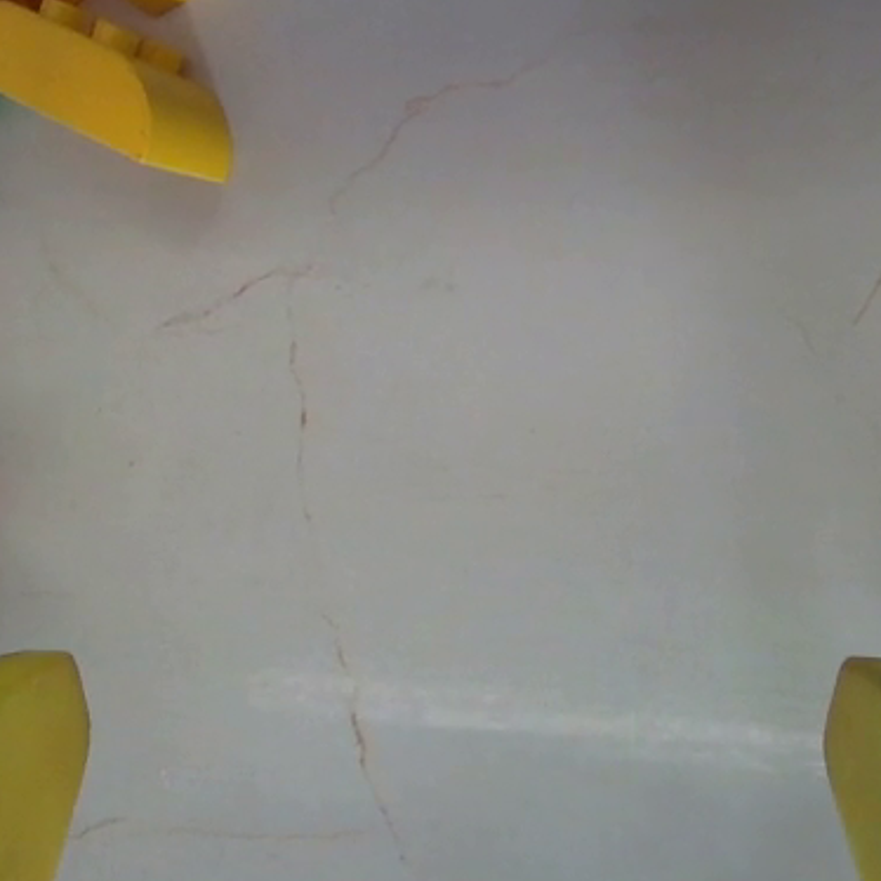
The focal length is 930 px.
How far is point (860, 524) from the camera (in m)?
0.18
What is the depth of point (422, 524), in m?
0.21
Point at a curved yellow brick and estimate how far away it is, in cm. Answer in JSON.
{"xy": [123, 97], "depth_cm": 19.3}
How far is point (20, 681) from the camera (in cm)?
8.2
